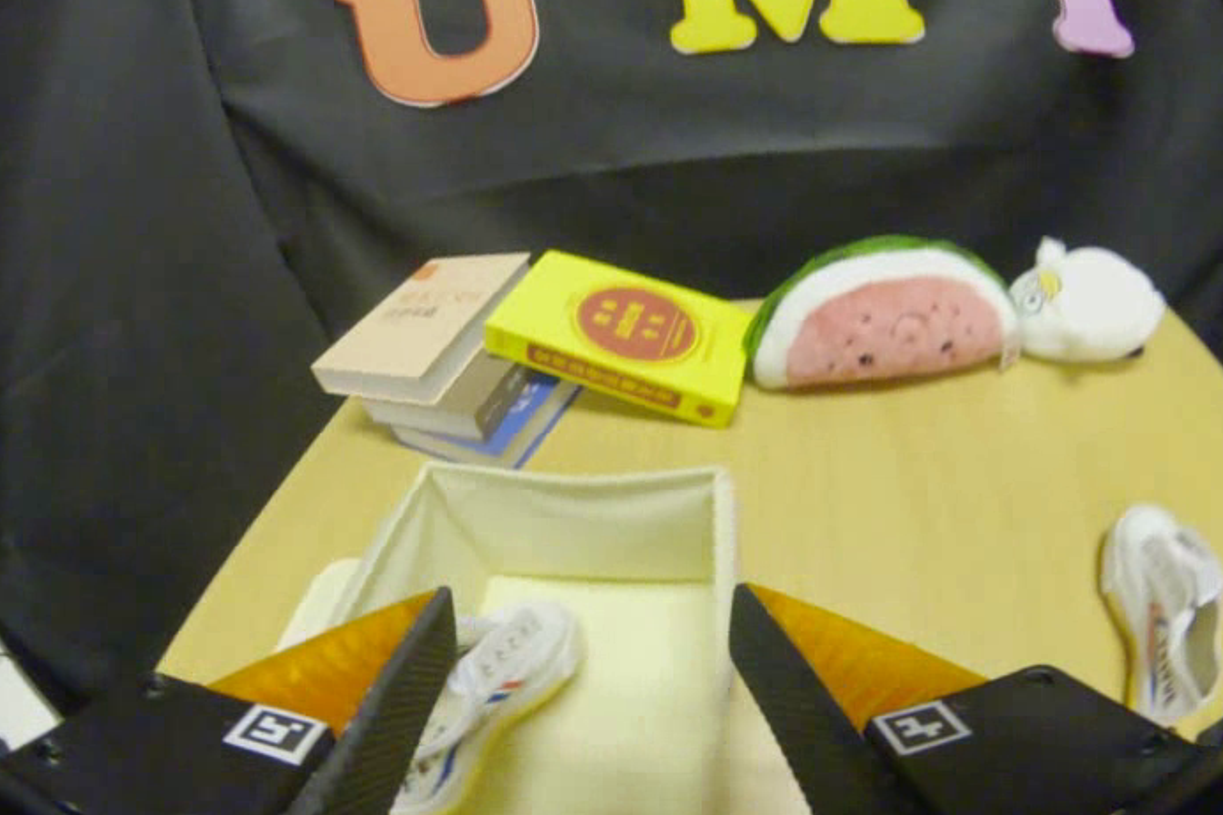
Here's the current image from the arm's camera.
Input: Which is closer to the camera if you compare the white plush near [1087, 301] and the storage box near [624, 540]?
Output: The storage box.
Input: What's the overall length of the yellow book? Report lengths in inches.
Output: Around 10.5 in.
